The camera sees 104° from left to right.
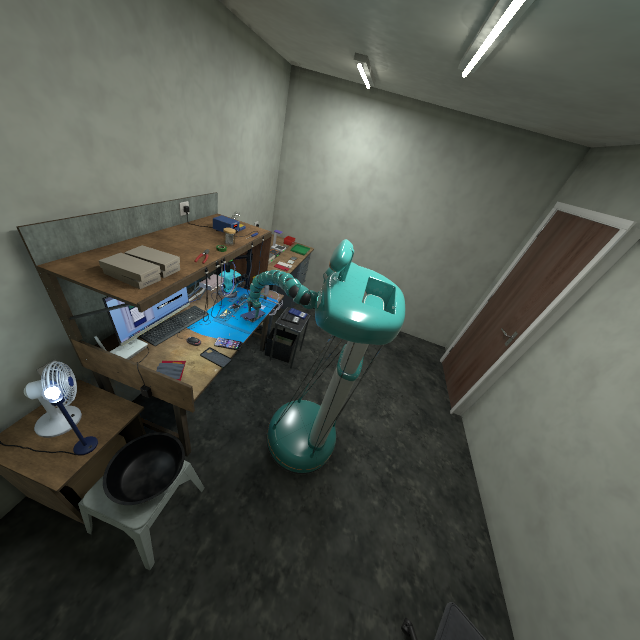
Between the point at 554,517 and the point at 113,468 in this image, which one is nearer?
the point at 113,468

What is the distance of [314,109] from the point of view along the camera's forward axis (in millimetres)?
2617

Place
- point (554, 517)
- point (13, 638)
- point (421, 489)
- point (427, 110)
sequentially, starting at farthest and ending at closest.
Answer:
point (427, 110), point (421, 489), point (554, 517), point (13, 638)

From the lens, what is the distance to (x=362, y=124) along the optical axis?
257.7cm

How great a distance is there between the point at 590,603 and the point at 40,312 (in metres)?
2.95

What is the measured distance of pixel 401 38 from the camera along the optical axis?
4.207ft

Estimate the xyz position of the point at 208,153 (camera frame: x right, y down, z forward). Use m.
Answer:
(-0.825, -1.232, 1.838)

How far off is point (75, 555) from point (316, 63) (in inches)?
149.74

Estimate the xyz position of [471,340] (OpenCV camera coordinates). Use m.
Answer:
(1.721, 0.233, 2.822)

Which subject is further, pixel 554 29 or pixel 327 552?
pixel 327 552

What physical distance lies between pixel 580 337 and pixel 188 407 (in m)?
2.54

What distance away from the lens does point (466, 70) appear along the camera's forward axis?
124.4 centimetres

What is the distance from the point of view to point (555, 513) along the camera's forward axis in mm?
1459

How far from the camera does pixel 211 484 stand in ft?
5.49

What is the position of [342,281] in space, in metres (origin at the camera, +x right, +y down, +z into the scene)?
(0.108, -0.186, 1.197)

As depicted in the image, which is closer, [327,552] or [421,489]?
[327,552]

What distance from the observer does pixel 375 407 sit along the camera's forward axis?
2505 millimetres

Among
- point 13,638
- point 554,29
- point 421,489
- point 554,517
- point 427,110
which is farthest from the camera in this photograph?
point 427,110

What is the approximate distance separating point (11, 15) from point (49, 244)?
0.73 meters

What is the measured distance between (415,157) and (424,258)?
1103 millimetres

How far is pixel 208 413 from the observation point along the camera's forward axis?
2.05 metres

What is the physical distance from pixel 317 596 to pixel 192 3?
10.912 ft

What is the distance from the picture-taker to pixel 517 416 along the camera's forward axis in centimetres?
196.9
